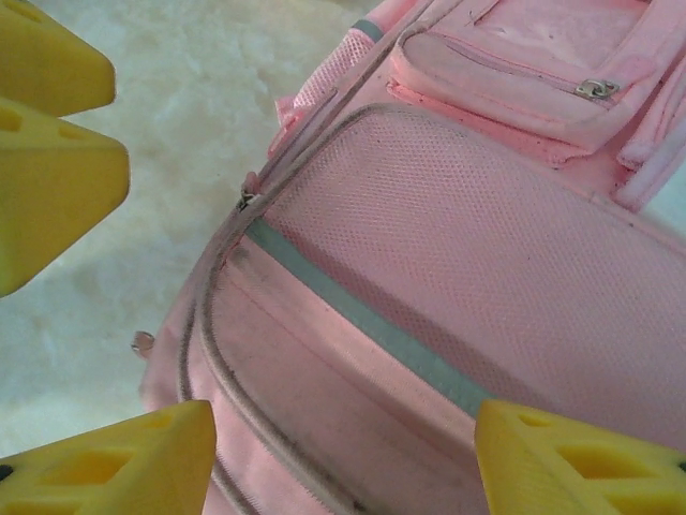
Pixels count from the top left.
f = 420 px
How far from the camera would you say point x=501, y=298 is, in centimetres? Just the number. 15.8
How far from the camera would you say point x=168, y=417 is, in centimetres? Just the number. 8.0
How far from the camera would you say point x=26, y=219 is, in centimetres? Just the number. 8.4
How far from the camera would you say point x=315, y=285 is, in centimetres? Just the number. 16.2
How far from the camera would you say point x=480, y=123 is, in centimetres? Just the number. 19.4
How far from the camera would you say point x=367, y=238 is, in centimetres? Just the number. 17.2
